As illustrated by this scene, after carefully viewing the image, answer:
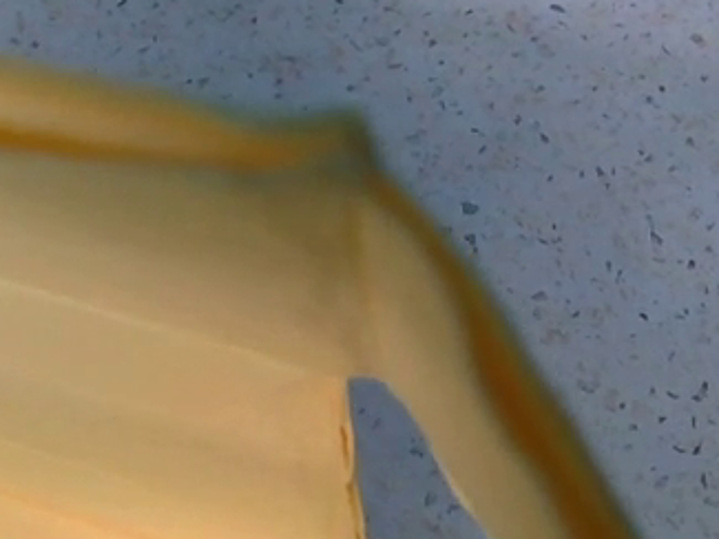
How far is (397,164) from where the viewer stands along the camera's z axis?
234 mm

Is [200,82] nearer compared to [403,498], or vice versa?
[403,498]

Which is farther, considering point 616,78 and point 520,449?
point 616,78

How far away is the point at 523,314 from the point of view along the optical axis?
0.705ft

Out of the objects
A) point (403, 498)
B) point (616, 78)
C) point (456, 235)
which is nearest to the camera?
point (403, 498)

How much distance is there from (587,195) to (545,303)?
33 mm

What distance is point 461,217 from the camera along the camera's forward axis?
0.226 meters

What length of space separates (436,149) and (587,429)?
0.275 feet

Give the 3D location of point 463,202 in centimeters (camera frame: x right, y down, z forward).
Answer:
(2.7, -1.7, 22.8)

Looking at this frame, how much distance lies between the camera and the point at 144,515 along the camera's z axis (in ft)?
0.607

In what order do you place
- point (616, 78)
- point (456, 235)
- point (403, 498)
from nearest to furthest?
1. point (403, 498)
2. point (456, 235)
3. point (616, 78)

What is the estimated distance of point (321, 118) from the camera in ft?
0.785

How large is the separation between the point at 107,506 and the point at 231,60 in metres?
0.128

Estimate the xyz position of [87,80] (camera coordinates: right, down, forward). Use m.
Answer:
(-0.076, -0.052, 0.245)

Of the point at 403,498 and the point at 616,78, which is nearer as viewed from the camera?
the point at 403,498

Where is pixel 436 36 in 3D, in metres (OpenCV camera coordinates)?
(0.022, -0.065, 0.251)

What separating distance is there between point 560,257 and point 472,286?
0.93 inches

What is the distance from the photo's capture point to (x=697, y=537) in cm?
19.2

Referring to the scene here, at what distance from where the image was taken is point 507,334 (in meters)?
0.215

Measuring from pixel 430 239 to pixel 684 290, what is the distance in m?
0.065

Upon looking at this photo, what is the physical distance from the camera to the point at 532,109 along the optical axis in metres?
0.240

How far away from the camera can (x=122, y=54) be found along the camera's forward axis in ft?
0.820

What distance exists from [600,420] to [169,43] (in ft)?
0.514
